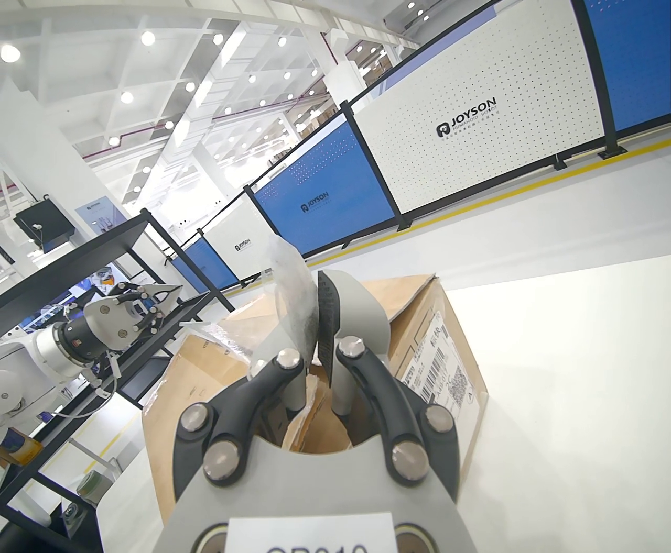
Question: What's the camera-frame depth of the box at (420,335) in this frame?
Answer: 18.5 centimetres.

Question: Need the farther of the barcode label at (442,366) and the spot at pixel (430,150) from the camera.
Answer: The spot at pixel (430,150).

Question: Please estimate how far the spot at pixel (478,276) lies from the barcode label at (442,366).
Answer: 130.8 centimetres.

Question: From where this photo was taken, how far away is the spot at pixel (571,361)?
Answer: 24.8 centimetres.

